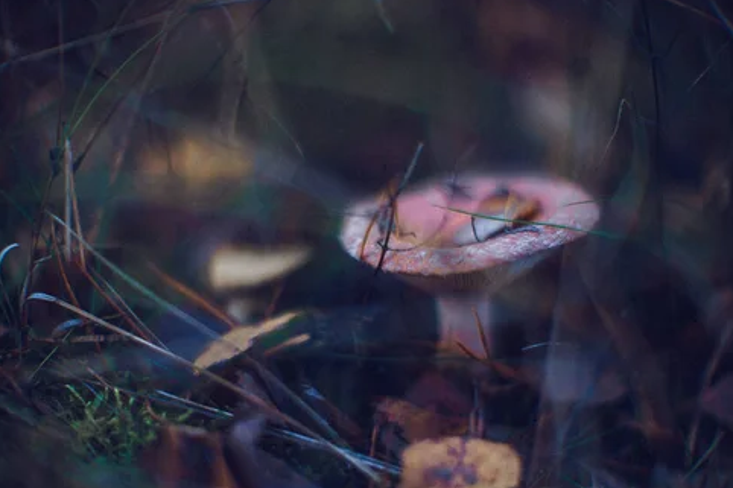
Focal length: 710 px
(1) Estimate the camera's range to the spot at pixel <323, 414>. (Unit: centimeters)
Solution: 19.3
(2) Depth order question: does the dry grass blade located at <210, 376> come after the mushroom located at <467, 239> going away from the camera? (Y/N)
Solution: N
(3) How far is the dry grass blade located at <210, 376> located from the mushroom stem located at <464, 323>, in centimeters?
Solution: 7.1
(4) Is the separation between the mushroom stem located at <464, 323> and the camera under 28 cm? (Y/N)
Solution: Y
